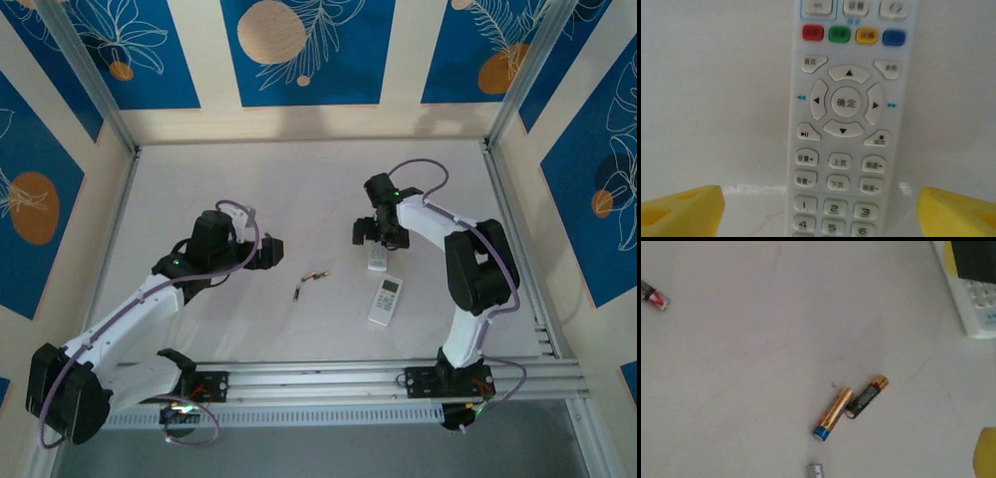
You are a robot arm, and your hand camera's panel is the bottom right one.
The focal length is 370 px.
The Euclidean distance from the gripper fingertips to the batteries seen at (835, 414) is eighteen centimetres.
